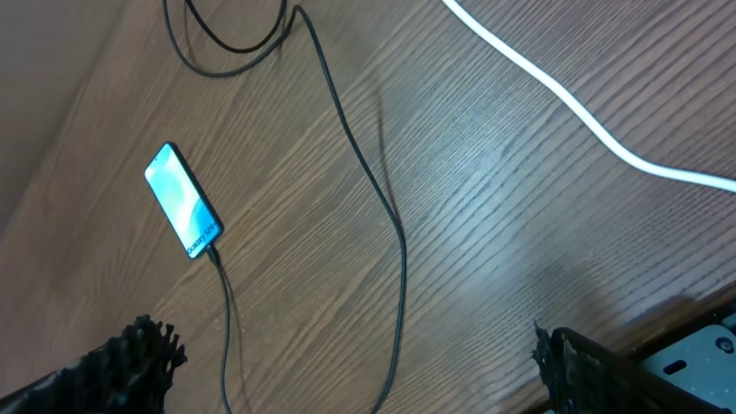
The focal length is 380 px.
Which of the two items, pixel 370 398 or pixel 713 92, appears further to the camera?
pixel 370 398

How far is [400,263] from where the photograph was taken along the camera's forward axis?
0.403m

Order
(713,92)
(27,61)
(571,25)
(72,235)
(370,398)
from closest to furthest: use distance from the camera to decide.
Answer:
1. (713,92)
2. (571,25)
3. (370,398)
4. (27,61)
5. (72,235)

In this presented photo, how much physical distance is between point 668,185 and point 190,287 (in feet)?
1.844

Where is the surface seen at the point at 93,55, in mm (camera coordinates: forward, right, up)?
(593, -437, 240)

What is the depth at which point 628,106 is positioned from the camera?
31.1 centimetres

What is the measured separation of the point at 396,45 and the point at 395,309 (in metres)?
0.276

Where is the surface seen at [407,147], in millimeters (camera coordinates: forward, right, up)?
(392, 40, 61)

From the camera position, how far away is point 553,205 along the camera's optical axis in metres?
0.338

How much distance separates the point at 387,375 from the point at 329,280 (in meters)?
0.122

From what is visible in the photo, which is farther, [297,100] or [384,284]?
[297,100]

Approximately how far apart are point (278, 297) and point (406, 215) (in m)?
0.199

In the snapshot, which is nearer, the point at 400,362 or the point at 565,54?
the point at 565,54

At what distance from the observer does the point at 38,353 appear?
0.731m

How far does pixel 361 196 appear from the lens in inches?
16.39

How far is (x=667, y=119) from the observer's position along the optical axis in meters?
0.301

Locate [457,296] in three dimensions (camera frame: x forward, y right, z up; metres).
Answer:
(0.379, 0.089, -0.088)

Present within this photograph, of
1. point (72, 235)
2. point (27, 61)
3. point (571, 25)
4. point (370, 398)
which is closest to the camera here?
point (571, 25)

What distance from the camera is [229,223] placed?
19.63 inches

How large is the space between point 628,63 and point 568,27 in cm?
5.7

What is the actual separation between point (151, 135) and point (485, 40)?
1.558 feet

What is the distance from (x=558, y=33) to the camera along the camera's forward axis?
0.328 meters

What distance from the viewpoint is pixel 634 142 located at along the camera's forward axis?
0.311m
